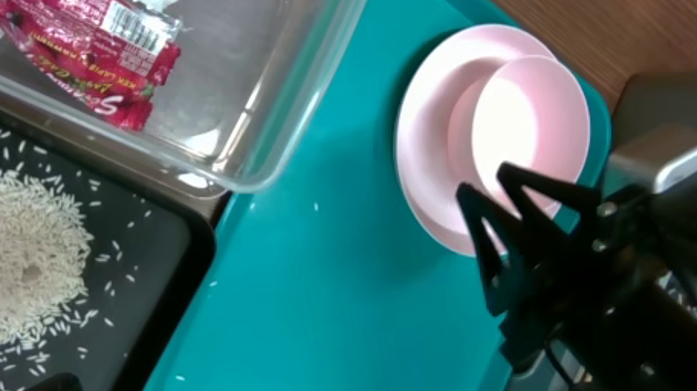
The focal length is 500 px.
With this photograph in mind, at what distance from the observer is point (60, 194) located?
0.989 ft

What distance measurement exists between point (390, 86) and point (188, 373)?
10.30 inches

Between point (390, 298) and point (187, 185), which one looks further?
point (390, 298)

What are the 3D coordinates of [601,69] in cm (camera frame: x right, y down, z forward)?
(24.1, -12.0, 49.0)

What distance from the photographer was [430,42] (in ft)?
1.32

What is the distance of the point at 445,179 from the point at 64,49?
0.913 feet

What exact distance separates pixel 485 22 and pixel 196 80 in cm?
23.7

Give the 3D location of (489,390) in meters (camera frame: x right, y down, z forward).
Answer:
(0.131, 0.181, 0.454)

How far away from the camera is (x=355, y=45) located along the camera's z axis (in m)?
0.38

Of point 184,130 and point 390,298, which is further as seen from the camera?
point 390,298

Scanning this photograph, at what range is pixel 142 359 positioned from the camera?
1.066 feet

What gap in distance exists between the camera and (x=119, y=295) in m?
0.32

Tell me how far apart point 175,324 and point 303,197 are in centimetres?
12.7

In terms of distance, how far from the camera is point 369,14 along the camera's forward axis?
1.240ft

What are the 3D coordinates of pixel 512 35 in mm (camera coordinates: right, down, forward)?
(131, -127, 410)

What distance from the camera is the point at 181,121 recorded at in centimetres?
32.4

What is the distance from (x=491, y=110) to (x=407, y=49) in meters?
0.09

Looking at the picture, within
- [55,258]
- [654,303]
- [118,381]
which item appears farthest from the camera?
[118,381]

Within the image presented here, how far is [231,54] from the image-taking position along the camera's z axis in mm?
336

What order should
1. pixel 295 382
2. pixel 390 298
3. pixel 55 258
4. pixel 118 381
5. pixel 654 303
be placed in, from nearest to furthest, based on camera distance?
pixel 654 303, pixel 55 258, pixel 118 381, pixel 295 382, pixel 390 298

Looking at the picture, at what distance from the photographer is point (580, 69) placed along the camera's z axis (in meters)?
0.48

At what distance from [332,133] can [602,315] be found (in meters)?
0.22
